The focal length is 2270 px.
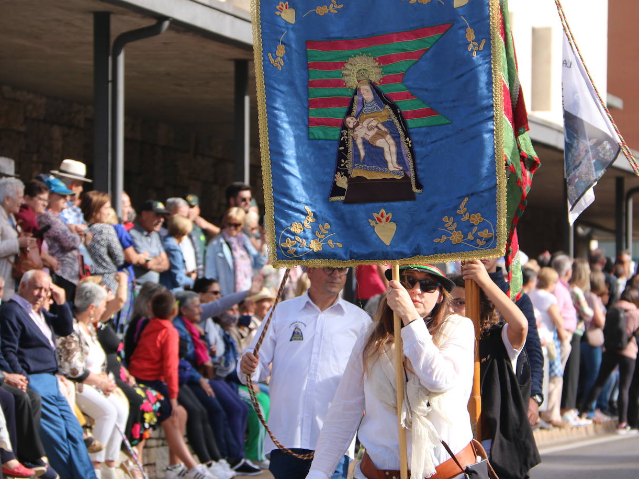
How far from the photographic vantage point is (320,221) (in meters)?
10.4

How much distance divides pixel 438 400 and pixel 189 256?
15.1 metres

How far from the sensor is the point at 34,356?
664 inches

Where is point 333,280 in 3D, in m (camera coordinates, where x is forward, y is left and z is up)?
(12.71, -0.08, -0.23)

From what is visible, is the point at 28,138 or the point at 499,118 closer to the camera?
the point at 499,118

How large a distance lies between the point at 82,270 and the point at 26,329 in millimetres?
3552

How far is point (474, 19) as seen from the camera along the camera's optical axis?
33.2 ft

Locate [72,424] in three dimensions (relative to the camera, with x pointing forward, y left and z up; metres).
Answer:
(17.05, 1.85, -1.39)

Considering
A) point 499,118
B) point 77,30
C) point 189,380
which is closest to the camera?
point 499,118

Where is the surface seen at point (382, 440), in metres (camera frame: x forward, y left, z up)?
(9.37, -0.26, -0.83)

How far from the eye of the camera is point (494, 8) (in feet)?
33.1

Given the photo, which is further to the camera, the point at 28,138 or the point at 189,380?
the point at 28,138

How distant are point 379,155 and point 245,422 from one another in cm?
1123

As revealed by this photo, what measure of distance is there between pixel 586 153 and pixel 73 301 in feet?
27.3

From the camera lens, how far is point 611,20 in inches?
2981

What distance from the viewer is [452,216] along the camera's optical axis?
10029 mm

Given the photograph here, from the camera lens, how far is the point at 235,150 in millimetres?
26785

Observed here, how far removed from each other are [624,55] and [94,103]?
54.5 m

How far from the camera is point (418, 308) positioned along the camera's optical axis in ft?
31.7

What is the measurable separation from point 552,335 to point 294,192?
17.1 meters

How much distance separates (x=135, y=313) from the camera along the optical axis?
792 inches

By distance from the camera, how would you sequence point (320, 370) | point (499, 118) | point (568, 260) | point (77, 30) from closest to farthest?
point (499, 118) < point (320, 370) < point (77, 30) < point (568, 260)

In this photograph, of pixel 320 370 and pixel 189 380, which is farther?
pixel 189 380
